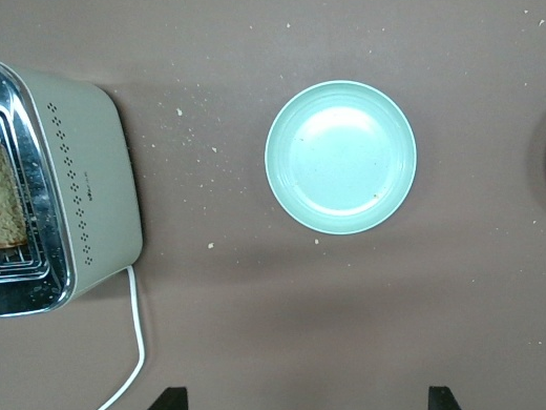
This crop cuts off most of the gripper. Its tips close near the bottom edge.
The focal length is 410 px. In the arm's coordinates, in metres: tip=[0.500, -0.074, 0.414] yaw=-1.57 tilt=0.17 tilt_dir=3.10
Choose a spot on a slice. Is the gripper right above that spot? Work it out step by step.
Slice: pixel (11, 225)
Spot straight below the gripper: (329, 208)
Gap right in the image ~ -0.305 m
Gap up in the image ~ 0.022 m (measured parallel to the ground, though from here the point appears below the landing spot)
Image right, in the arm's axes = (cos(yaw), sin(yaw)) = (cos(-1.57), sin(-1.57)) = (0.001, -1.000)
Image up, in the arm's axes = (-sin(yaw), cos(yaw)) = (1.000, 0.001)
Move = gap right * image right + gap up * image up = -0.305 * (0.001, -1.000) + 0.022 * (1.000, 0.001) = (0.022, 0.305) m
New position = tip + move = (0.500, -0.074) + (0.022, 0.305) = (0.522, 0.231) m
Length of the move = sqrt(0.022**2 + 0.305**2) = 0.306 m
Lined up (within 0.02 m)? 0.306 >= 0.02, so no
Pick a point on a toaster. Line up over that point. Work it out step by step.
Toaster: pixel (60, 131)
Spot straight below the gripper: (329, 208)
Gap right in the image ~ -0.263 m
Gap up in the image ~ 0.109 m
Image right, in the arm's axes = (cos(yaw), sin(yaw)) = (cos(-1.57), sin(-1.57)) = (0.001, -1.000)
Image up, in the arm's axes = (-sin(yaw), cos(yaw)) = (1.000, 0.001)
Move = gap right * image right + gap up * image up = -0.263 * (0.001, -1.000) + 0.109 * (1.000, 0.001) = (0.109, 0.263) m
New position = tip + move = (0.500, -0.074) + (0.109, 0.263) = (0.609, 0.189) m
Length of the move = sqrt(0.109**2 + 0.263**2) = 0.285 m
Already lined up (within 0.02 m)? 0.285 >= 0.02, so no
